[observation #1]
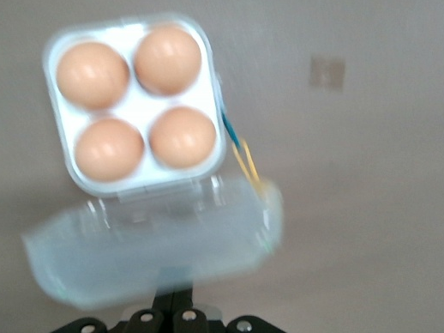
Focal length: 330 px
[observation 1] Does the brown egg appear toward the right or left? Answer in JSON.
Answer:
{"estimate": "left"}
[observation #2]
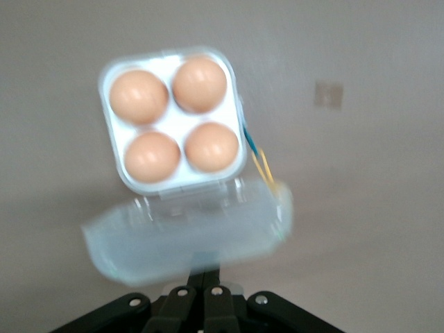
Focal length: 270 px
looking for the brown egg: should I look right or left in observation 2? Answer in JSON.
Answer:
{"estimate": "left"}
